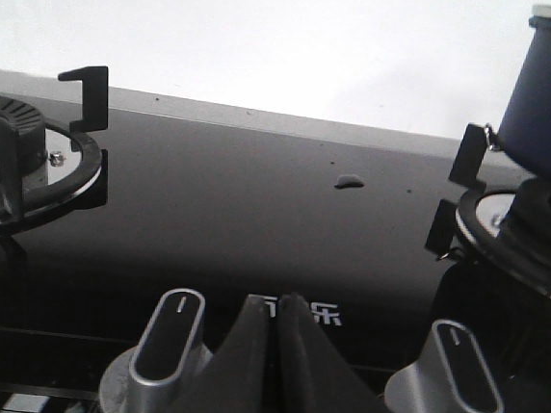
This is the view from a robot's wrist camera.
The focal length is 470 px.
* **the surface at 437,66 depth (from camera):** 21.2 in
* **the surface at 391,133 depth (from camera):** 22.0 in
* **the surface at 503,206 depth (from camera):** 14.5 in
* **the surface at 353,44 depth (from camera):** 20.7 in
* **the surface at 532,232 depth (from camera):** 12.3 in
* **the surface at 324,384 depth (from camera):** 3.0 in
